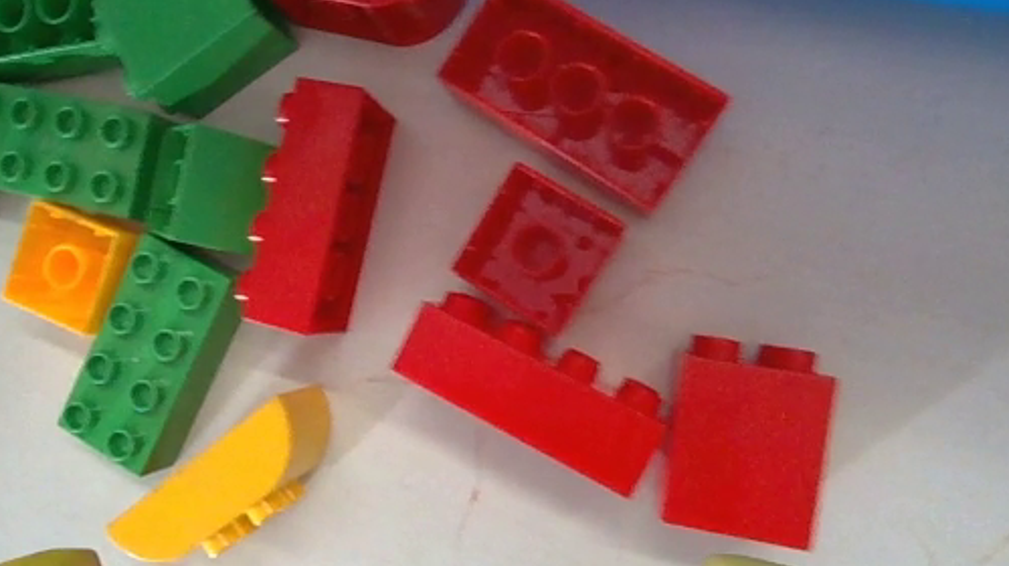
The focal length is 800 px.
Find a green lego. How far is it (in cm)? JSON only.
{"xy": [158, 348], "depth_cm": 22.2}
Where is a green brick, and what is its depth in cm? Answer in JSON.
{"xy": [27, 3], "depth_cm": 23.5}
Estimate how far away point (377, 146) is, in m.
0.217
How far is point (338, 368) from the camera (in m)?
0.231
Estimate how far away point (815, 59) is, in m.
0.199
